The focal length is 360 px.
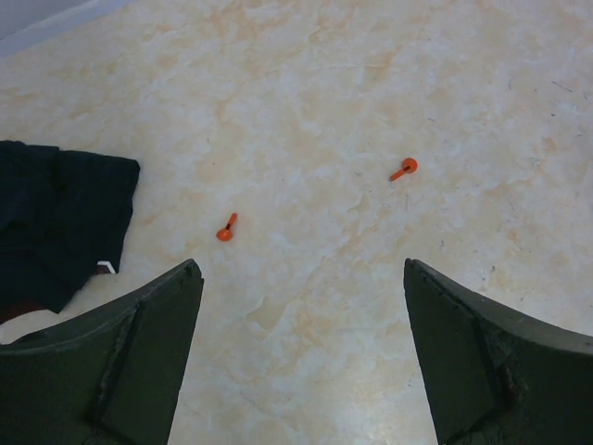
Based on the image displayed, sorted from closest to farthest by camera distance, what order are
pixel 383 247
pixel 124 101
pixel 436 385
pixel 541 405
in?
pixel 541 405 → pixel 436 385 → pixel 383 247 → pixel 124 101

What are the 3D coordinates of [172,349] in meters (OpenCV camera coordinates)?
(-0.041, 0.041, 0.116)

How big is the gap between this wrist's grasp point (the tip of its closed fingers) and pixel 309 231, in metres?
0.234

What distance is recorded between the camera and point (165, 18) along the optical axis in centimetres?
47.9

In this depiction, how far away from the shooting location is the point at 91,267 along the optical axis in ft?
1.211

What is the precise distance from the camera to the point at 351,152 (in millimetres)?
403

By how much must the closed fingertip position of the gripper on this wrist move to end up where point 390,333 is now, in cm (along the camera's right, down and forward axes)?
(8.5, 8.7, 19.9)

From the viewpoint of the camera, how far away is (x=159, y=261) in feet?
1.270

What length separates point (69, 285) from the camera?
358 mm

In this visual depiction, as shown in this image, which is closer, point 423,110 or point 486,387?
point 486,387

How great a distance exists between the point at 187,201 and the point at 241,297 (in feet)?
0.406

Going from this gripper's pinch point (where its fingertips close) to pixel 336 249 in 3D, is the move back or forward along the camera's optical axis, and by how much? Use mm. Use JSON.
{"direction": "forward", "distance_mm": 226}

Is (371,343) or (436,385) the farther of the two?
(371,343)

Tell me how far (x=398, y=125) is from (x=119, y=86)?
0.350m

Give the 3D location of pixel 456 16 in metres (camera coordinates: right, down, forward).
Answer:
(0.191, -0.255, 0.442)

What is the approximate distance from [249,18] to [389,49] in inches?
7.30

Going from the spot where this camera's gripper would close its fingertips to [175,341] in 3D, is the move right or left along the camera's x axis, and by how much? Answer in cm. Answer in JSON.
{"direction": "left", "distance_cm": 4.2}

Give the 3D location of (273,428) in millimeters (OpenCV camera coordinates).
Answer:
(-26, 191, 334)

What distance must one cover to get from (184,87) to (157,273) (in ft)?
0.752

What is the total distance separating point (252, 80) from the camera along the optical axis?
0.440 m

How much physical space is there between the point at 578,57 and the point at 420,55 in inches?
7.01

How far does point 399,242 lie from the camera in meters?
0.372

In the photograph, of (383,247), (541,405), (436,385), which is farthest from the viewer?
(383,247)

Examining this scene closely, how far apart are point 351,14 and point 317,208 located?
0.857 feet

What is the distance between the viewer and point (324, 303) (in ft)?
1.186

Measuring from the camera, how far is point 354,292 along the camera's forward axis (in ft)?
1.187
